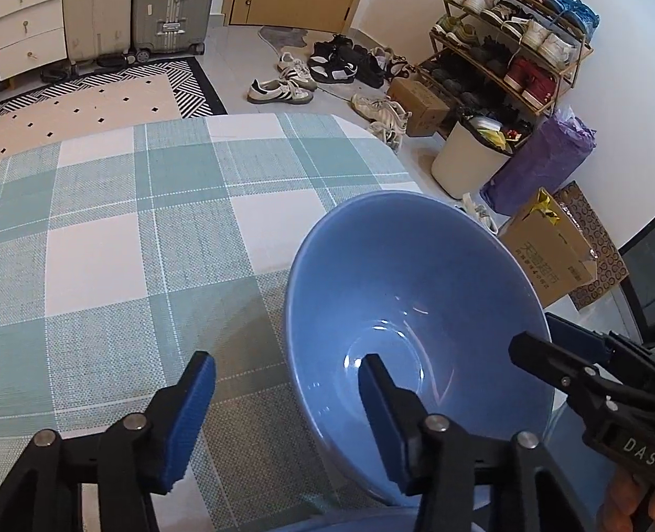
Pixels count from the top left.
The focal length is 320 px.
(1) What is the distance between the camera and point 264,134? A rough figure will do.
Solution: It's roughly 31 centimetres from the lens.
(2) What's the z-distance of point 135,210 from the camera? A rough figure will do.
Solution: It's about 22 centimetres away.
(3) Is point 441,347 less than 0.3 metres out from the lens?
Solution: yes
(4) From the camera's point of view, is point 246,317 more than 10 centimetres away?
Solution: yes
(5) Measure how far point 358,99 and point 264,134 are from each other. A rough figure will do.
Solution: Close to 122 centimetres.
